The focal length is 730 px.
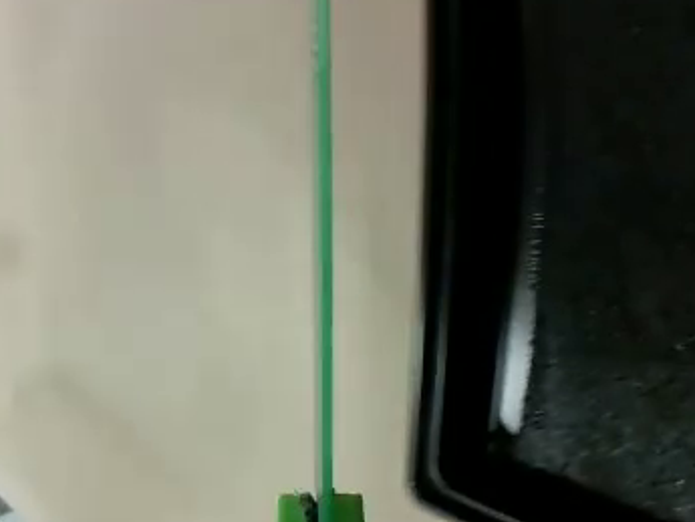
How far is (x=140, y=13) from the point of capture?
33.8 cm

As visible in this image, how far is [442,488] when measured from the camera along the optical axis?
216 millimetres

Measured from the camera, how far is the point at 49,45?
0.407 meters

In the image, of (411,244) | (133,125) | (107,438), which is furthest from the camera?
(107,438)

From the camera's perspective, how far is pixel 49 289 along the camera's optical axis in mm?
465

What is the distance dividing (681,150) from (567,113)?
0.034 m

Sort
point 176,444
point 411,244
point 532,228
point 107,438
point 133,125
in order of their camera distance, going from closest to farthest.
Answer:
point 532,228 < point 411,244 < point 133,125 < point 176,444 < point 107,438

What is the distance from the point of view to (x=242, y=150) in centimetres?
30.3

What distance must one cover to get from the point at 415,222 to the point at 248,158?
89 millimetres

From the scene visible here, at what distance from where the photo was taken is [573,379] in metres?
0.200

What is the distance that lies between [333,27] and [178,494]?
10.87 inches

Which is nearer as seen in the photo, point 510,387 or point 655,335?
point 655,335

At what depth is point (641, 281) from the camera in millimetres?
182

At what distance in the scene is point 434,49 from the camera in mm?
192

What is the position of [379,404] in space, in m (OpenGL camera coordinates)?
(0.013, -0.054, -0.274)

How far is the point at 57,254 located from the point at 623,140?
372mm

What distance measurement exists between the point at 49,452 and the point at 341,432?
0.342 metres

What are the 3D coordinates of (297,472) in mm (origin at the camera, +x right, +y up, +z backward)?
(-22, -95, -316)

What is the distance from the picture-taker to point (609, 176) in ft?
0.605

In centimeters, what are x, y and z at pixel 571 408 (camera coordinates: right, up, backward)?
(6.6, -4.2, -20.2)

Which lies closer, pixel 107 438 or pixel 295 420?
pixel 295 420

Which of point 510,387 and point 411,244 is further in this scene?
point 411,244

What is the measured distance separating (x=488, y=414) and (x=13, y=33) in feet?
1.320
